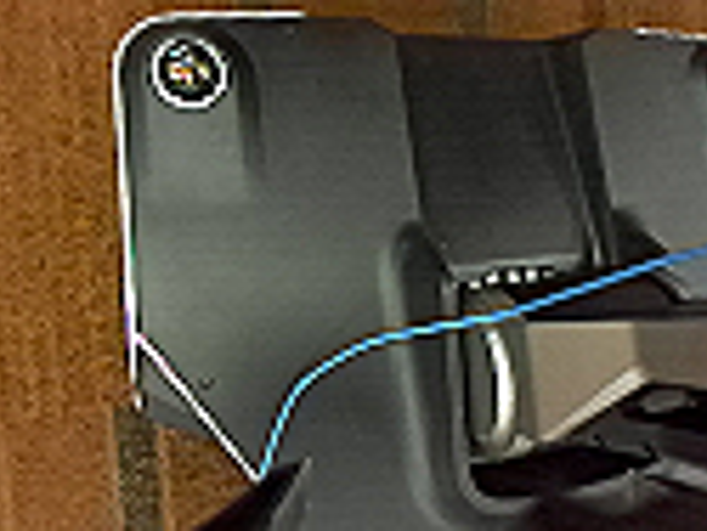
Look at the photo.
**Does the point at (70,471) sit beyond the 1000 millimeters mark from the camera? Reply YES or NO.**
NO

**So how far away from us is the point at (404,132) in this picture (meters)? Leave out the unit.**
0.430

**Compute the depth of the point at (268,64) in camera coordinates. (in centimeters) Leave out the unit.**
41.8

